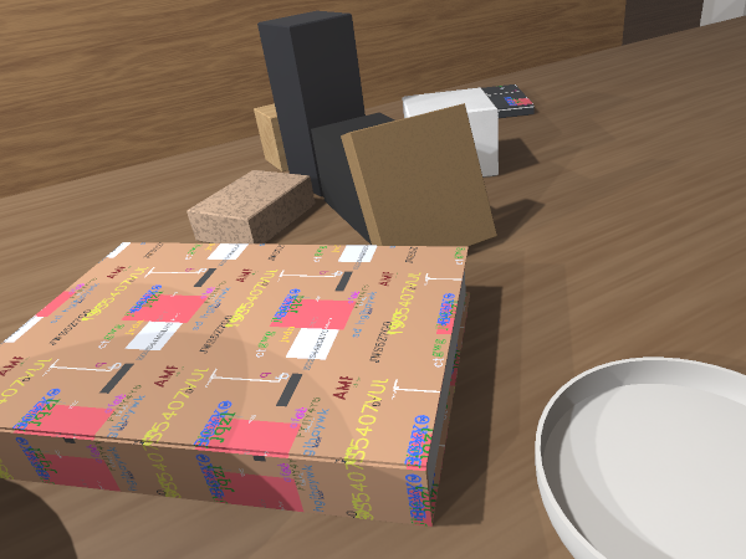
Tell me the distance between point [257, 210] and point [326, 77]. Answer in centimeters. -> 9.7
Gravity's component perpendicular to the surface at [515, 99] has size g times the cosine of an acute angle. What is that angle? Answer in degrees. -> 1
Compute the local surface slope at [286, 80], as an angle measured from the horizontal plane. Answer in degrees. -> 90
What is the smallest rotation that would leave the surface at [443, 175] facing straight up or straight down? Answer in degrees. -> 68
